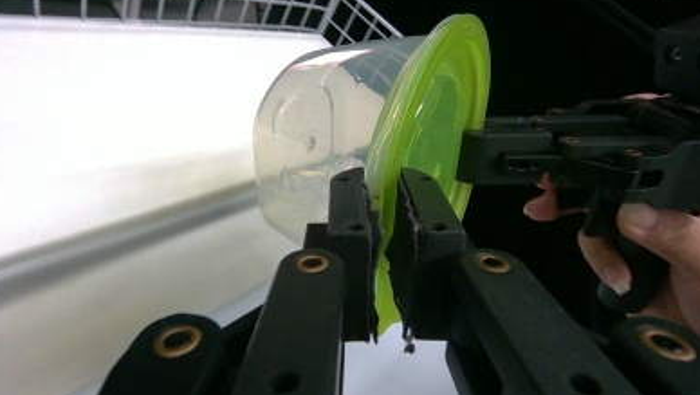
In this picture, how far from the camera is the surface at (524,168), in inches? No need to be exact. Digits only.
7
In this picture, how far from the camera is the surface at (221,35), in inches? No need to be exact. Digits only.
12
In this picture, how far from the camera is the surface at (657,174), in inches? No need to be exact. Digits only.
6
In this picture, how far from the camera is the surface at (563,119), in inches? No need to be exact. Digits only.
8
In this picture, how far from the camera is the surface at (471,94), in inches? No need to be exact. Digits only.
7
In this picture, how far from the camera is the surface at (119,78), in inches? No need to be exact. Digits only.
10
